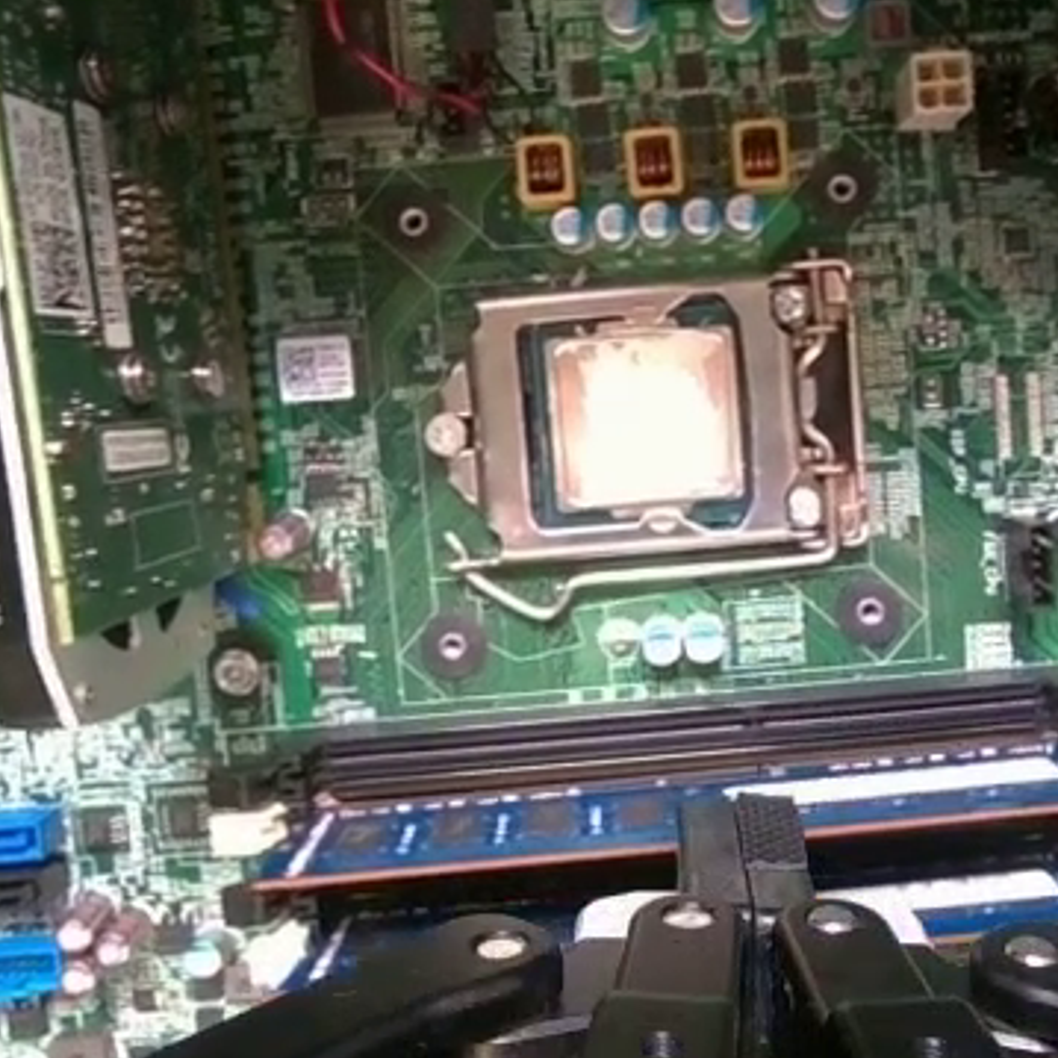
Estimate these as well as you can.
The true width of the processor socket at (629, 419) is 2 inches.
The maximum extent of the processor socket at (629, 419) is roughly 3 inches.
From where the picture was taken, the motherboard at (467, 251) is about 8 inches away.
